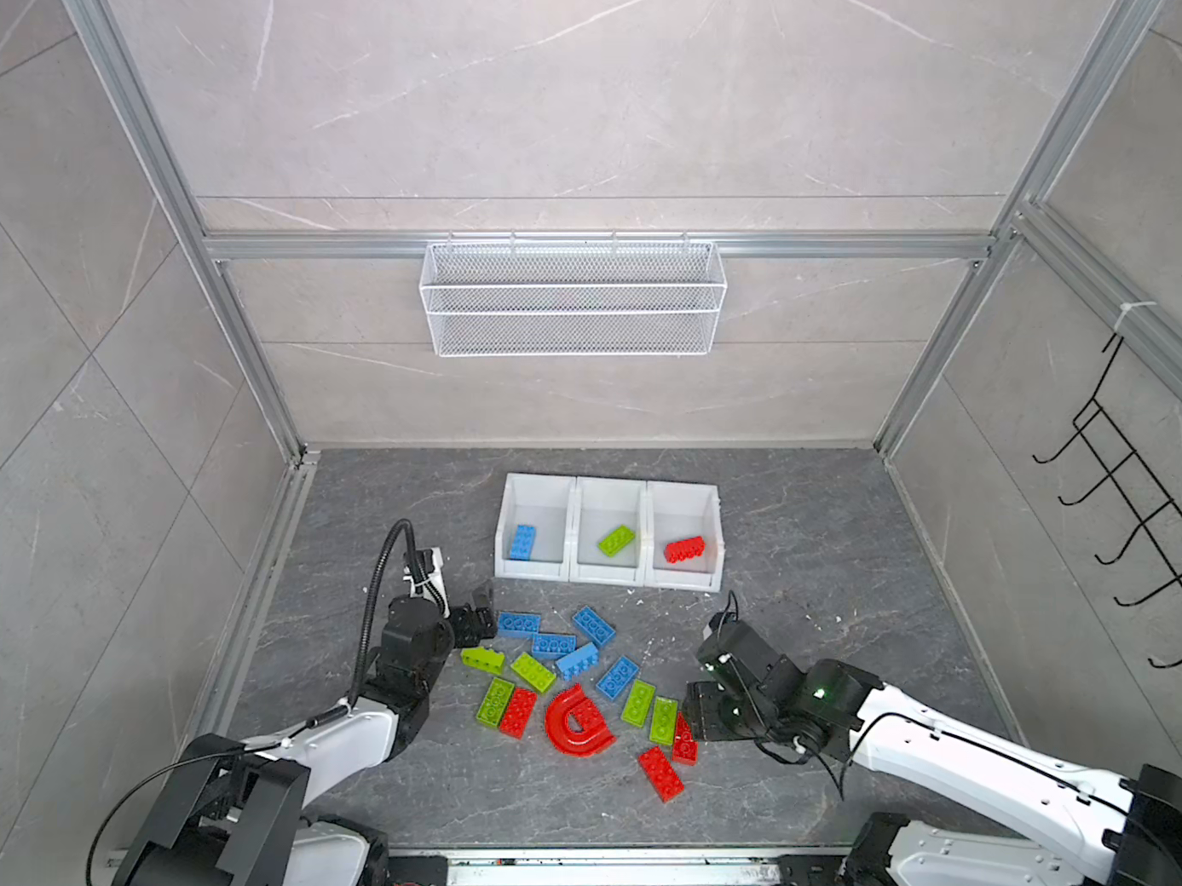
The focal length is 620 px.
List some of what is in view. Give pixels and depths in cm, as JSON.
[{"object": "red lego brick", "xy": [667, 785], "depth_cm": 81.7}, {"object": "green lego brick", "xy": [614, 543], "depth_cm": 107.4}, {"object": "blue lego brick near bin", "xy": [522, 542], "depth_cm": 106.9}, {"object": "green lego brick", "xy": [492, 703], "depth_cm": 89.0}, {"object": "blue lego brick", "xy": [599, 629], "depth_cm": 95.6}, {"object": "green lego brick", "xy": [527, 666], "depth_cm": 92.2}]
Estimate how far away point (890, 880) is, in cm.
63.2
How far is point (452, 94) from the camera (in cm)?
78.9
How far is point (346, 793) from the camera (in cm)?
82.4
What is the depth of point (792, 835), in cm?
79.7
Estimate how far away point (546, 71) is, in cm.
77.3
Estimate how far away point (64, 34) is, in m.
0.70
